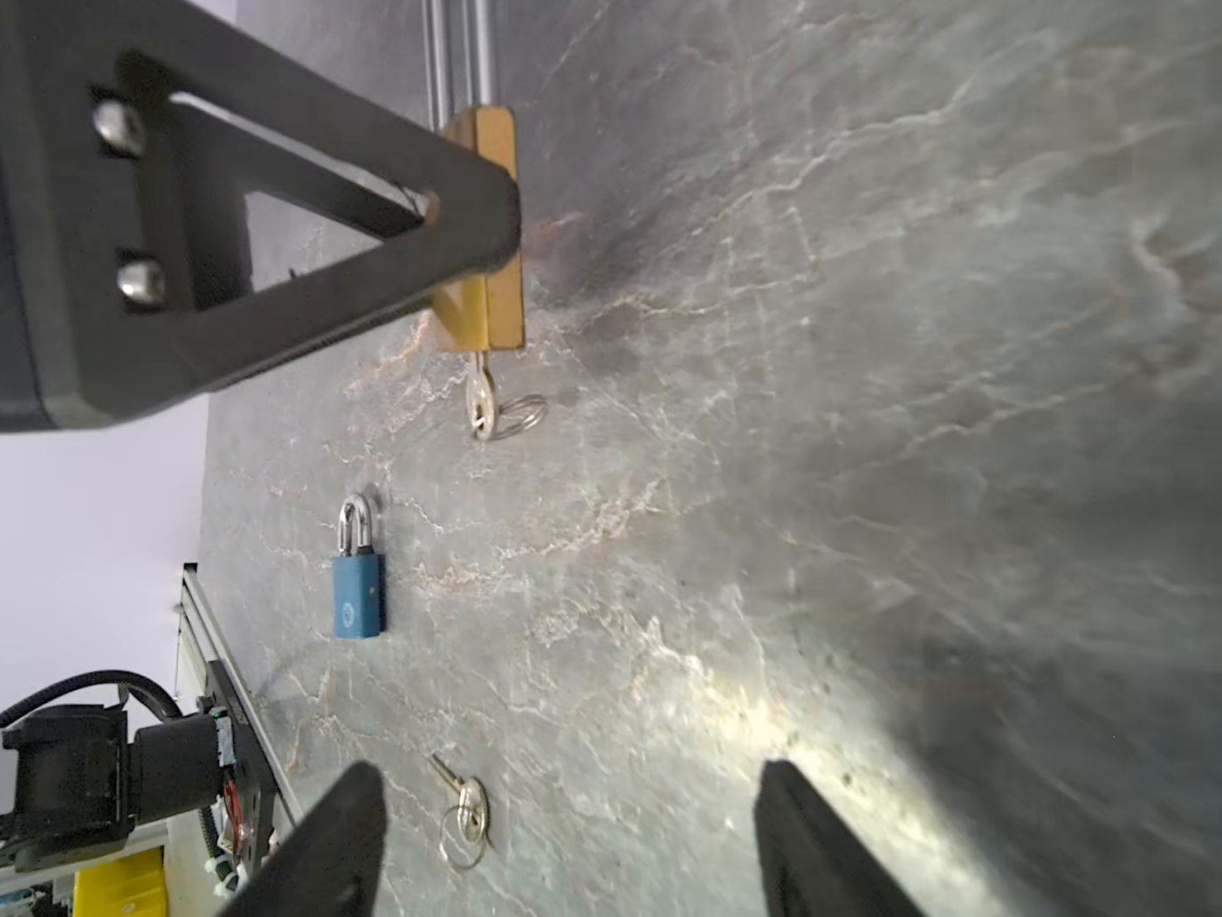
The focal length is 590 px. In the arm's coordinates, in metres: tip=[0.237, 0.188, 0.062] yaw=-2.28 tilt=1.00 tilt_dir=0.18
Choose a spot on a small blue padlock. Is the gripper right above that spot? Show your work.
Small blue padlock: at (360, 572)
Where the gripper would land: (745, 723)
Error right in the picture ≈ -0.187 m
Error up in the picture ≈ 0.019 m
Picture right, in the arm's axes = (cos(yaw), sin(yaw)) = (cos(-2.28), sin(-2.28)) = (-0.651, -0.759)
Picture up, in the arm's axes = (-sin(yaw), cos(yaw)) = (0.759, -0.651)
Move = error right · picture right + error up · picture up = -0.187 · (-0.651, -0.759) + 0.019 · (0.759, -0.651) = (0.136, 0.130) m
Target = tip + move = (0.237, 0.188) + (0.136, 0.130) = (0.373, 0.318) m
Length of the move = √(0.136² + 0.130²) = 0.188 m
Lined up (within 0.02 m)? 0.188 ≥ 0.02, so no
